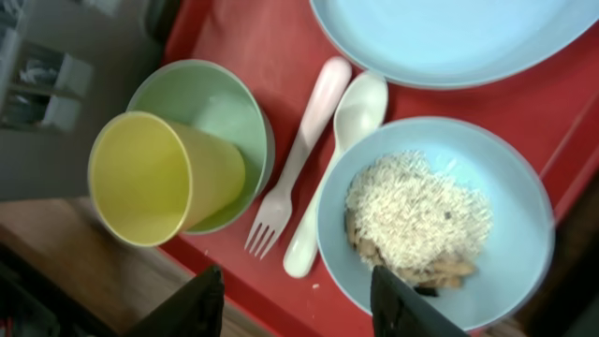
Question: Starting from the centre of the picture, which direction leads away from the pale blue bowl at (491, 168), right or left?
Answer: left

Question: Would the light green bowl at (194, 94) be right of centre in a horizontally flipped copy of this image?
Answer: yes

Question: Sharing only one half of the picture, left or right, which half would mostly show the light green bowl at (194, 94)?
Answer: left

